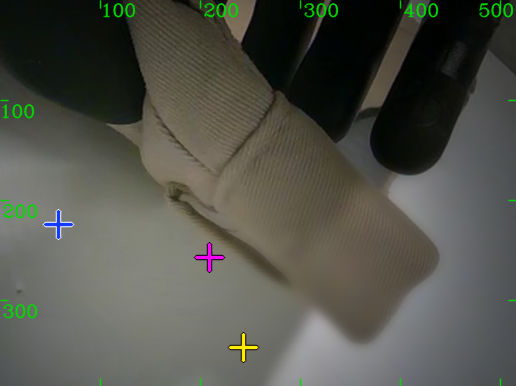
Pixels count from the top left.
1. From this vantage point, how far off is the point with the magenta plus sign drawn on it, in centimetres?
19.8
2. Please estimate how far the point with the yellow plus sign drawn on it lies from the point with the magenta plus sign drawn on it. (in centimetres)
3.3
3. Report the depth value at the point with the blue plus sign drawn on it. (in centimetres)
17.3
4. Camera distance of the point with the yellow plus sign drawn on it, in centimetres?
18.3
